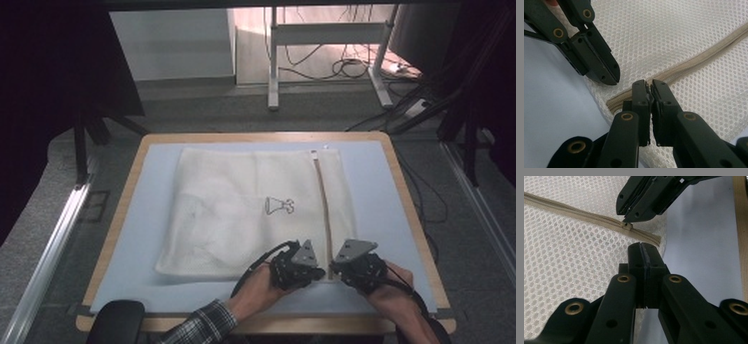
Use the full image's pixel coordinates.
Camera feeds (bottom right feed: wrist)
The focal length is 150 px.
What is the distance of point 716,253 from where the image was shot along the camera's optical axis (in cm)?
12.8

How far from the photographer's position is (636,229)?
0.12 m

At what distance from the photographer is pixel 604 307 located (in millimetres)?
54

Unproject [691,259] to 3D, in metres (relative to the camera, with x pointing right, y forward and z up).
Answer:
(0.044, 0.123, 0.000)

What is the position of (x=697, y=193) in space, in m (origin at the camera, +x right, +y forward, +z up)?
(0.064, 0.160, 0.069)

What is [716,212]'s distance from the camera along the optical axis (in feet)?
0.49

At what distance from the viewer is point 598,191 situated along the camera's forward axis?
0.14m

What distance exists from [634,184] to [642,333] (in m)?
0.09

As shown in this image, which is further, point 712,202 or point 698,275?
point 712,202

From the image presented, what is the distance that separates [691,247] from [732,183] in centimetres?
10.8

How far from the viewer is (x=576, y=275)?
0.10m

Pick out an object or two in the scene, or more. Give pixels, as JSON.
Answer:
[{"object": "small zipper slider", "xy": [627, 225]}]

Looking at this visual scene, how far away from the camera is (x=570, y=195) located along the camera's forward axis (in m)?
0.14

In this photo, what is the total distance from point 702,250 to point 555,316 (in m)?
0.12

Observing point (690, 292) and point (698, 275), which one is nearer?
point (690, 292)

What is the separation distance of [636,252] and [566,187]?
0.10 meters

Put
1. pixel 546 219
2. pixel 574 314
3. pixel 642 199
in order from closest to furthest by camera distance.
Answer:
pixel 574 314 < pixel 642 199 < pixel 546 219

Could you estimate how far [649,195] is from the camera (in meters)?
0.09
